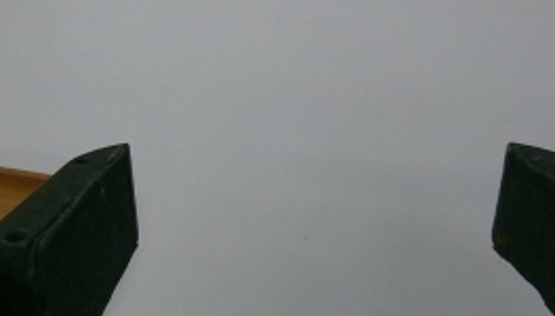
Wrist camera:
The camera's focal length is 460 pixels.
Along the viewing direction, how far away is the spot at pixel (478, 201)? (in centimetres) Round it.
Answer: about 19 centimetres
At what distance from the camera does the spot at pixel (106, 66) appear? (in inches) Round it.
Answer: about 12 inches
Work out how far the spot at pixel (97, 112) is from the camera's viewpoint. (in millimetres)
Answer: about 263 millimetres
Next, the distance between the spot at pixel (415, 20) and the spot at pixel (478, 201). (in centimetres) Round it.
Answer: about 15 centimetres
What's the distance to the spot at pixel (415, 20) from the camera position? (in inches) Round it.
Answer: about 12 inches
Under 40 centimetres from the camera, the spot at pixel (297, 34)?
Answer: yep
